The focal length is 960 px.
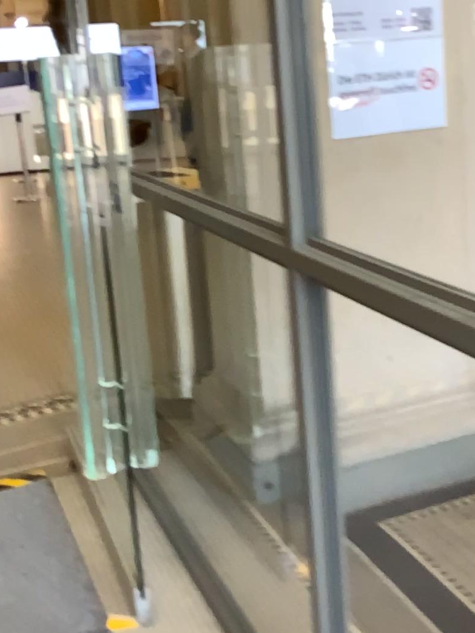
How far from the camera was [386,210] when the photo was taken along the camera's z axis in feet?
10.4

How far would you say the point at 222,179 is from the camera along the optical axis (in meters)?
3.36

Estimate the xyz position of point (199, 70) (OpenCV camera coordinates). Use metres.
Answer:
(-0.13, -0.85, 3.28)

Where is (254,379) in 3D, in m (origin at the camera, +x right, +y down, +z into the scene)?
(0.06, 0.23, 3.60)

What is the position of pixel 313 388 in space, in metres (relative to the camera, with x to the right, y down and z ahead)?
(0.14, 0.13, 1.77)

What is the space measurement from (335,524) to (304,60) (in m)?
0.84

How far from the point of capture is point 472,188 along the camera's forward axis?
3.30 m

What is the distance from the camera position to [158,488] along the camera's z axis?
3.51 metres

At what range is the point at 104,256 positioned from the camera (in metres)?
2.63

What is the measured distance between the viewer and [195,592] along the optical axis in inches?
112

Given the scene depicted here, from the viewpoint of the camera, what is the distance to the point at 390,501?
328 cm

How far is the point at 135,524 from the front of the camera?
327cm

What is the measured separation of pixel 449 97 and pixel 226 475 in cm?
157

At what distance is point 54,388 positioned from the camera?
4.69 metres
